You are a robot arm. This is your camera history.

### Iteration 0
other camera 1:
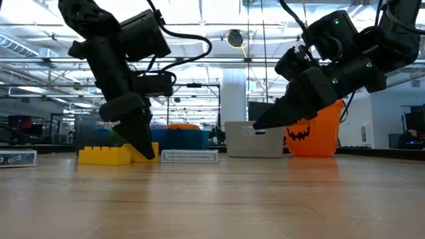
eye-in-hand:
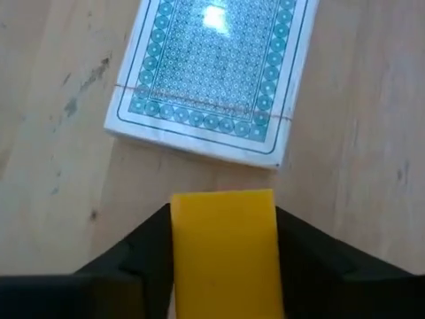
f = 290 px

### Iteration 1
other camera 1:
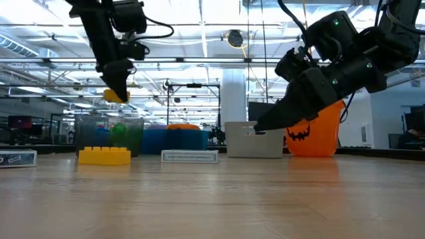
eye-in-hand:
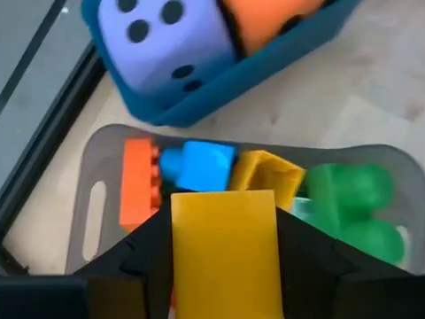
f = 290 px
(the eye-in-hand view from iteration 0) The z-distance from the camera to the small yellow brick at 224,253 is 3.3 in.
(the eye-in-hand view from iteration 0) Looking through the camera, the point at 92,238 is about 4.6 in away.
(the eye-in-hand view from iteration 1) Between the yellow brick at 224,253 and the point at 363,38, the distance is 8.9 in.
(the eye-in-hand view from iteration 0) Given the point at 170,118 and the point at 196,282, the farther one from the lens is the point at 170,118.
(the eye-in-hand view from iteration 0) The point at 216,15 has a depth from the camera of 4.3 in.
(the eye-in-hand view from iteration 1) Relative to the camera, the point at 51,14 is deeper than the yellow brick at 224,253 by 49.9 in.
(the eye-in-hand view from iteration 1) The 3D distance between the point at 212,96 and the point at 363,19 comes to 5.4 in.
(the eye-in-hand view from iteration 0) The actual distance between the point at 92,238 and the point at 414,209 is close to 5.1 in.
